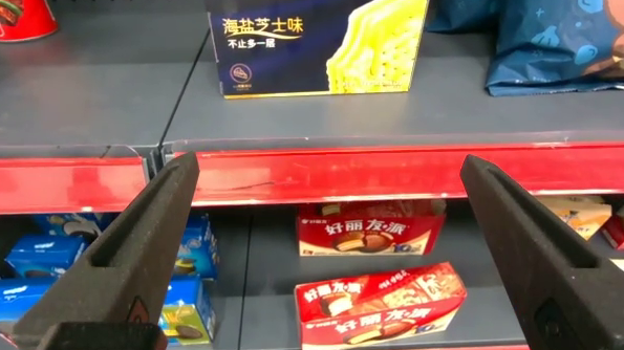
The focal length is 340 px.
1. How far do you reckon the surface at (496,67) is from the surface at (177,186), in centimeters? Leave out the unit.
35.6
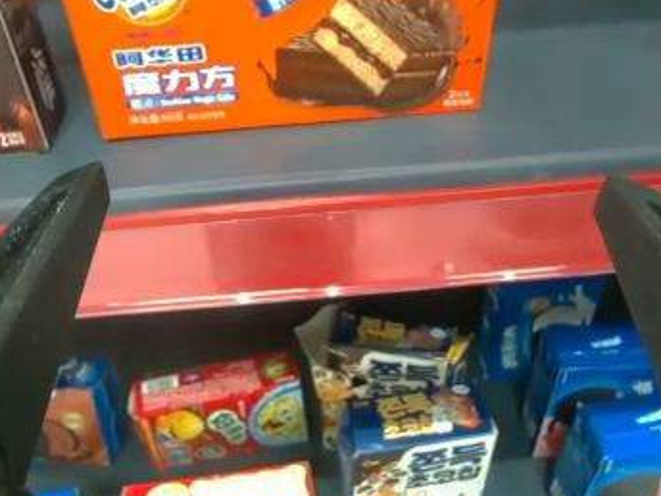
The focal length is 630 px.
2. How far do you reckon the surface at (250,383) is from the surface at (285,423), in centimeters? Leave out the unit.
5.8
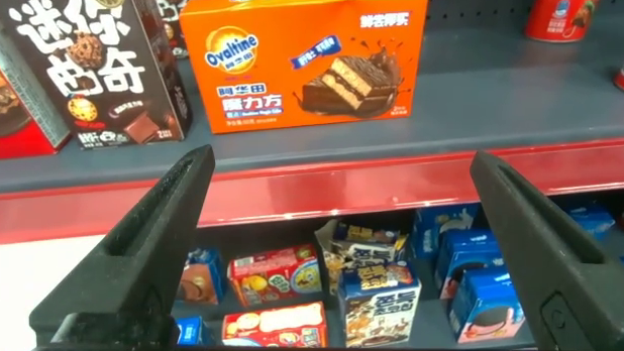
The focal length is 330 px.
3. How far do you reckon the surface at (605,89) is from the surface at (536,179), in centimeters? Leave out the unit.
14.8
